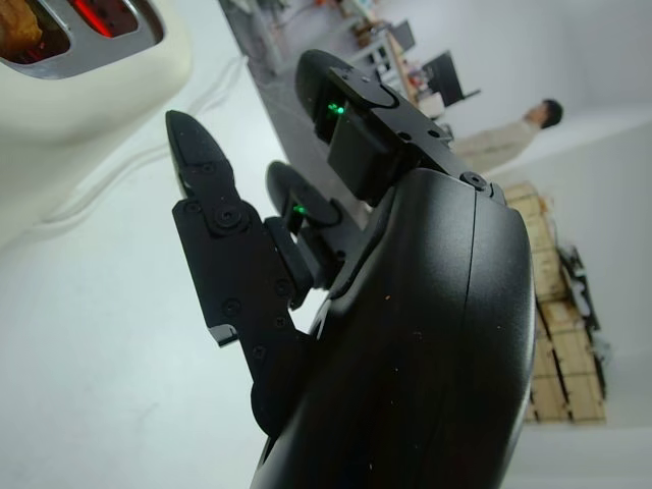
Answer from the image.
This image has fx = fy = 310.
Is it the case that the surface at 89,250 lies farther from the camera than the surface at 540,84?
[A] Yes [B] No
Answer: [B] No
Estimate how far from the lens the surface at 607,198 is.
[A] 8.0ft [B] 5.1ft
Answer: [A] 8.0ft
which is deeper the surface at 619,274 or the surface at 60,453
[A] the surface at 619,274 [B] the surface at 60,453
Answer: [A] the surface at 619,274
Give the depth of the surface at 561,314 relative to the camera.
[A] 4.0ft [B] 15.5ft [C] 7.8ft
Answer: [C] 7.8ft
Give me the depth of the surface at 649,174.
[A] 1.6ft [B] 7.5ft [C] 3.4ft [D] 0.7ft
Answer: [B] 7.5ft
The surface at 89,250 is how far from the surface at 619,274?
[A] 6.3ft [B] 11.4ft
Answer: [B] 11.4ft
Roughly how far is the surface at 561,314 from the surface at 649,174 in the actual scene?
[A] 4.2ft [B] 9.2ft [C] 2.8ft [D] 6.2ft
Answer: [A] 4.2ft
